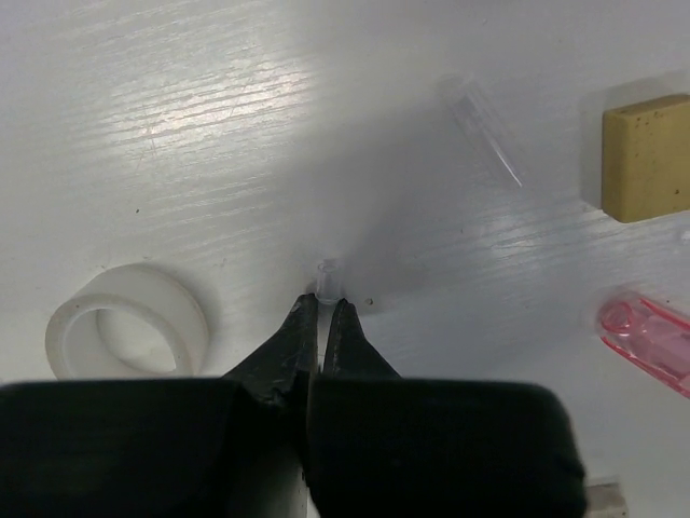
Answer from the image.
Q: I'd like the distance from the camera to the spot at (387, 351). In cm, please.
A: 16.1
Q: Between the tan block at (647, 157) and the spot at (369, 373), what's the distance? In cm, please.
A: 10.4
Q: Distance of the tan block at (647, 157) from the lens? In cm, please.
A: 12.0
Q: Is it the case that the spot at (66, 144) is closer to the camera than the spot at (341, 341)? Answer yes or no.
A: no
